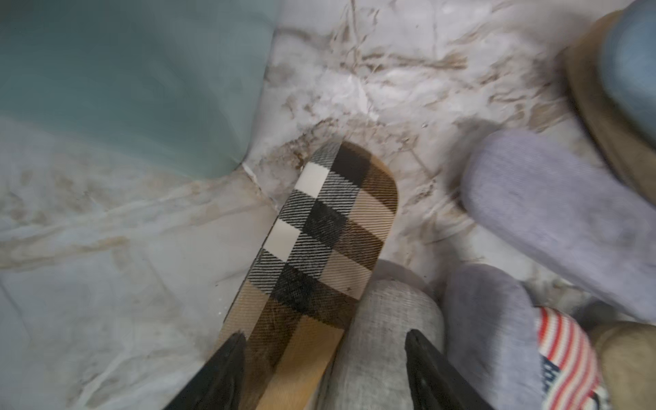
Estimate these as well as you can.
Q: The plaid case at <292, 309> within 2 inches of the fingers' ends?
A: Yes
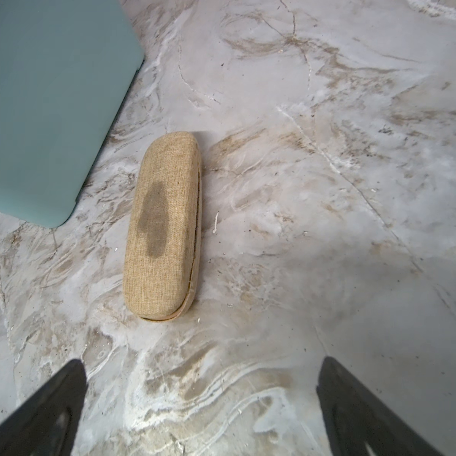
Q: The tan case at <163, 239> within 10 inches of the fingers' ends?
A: Yes
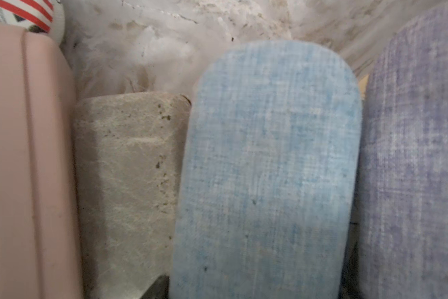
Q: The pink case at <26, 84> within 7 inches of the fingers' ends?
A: Yes
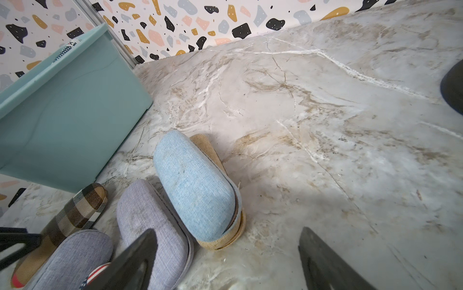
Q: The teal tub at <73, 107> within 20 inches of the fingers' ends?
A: Yes
